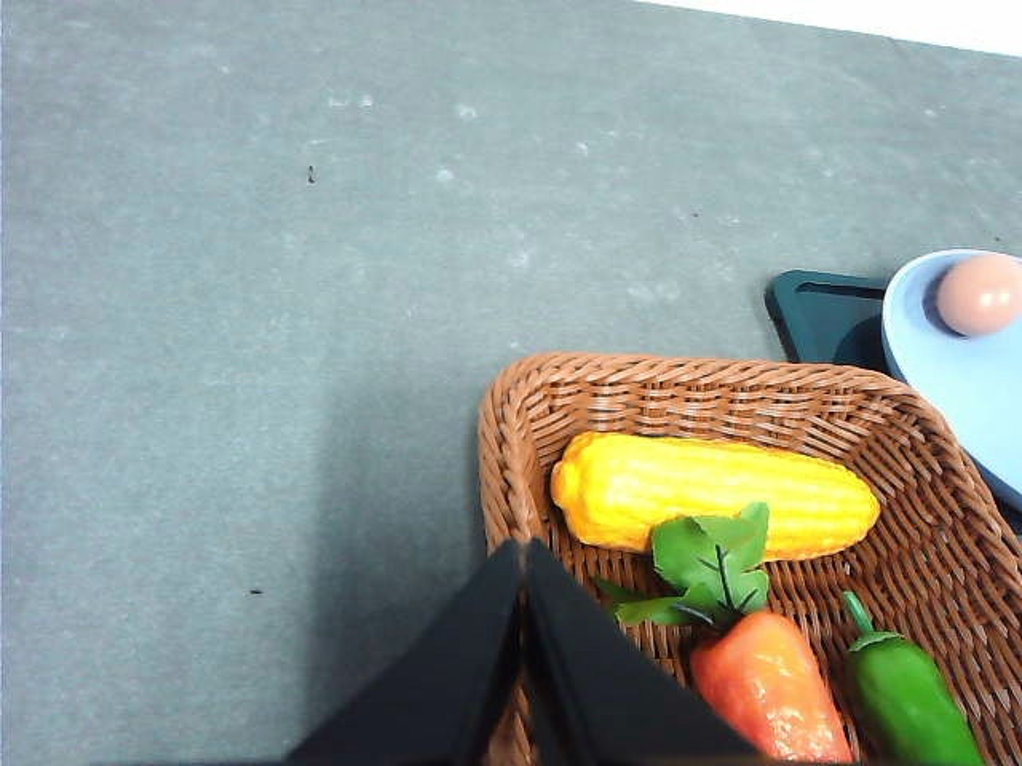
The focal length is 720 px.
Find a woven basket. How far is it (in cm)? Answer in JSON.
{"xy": [934, 575], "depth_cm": 28.7}
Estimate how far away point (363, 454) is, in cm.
31.8
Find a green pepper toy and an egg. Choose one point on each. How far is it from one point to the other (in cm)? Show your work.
Green pepper toy: at (914, 718), depth ≈ 24.6 cm
Egg: at (981, 288), depth ≈ 41.0 cm
Offset in the image plane ≈ 20.8 cm
Depth offset = 41.0 − 24.6 = 16.4 cm
Distance = √(offset in the image plane² + depth offset²) = √(20.8² + 16.4²) = 26.5 cm
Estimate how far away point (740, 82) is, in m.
0.60
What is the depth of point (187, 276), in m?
0.36
